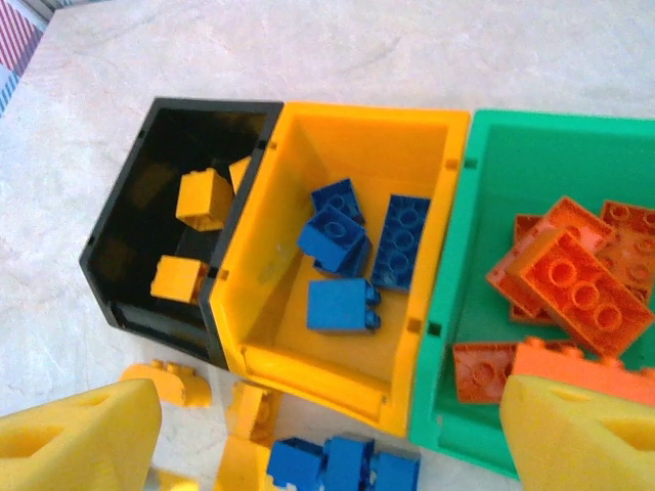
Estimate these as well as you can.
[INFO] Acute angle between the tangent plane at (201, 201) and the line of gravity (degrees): 87
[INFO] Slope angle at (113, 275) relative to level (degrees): 88
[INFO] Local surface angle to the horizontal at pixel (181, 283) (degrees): 2
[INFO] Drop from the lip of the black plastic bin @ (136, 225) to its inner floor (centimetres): 7.6
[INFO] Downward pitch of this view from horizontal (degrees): 62
